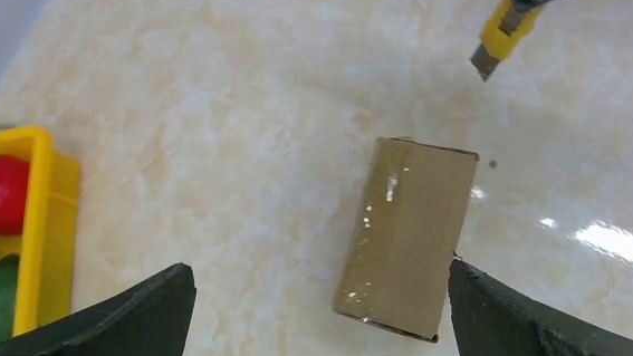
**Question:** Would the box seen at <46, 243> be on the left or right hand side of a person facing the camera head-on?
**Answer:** right

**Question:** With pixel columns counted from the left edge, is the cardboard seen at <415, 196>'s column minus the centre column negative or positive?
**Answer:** positive

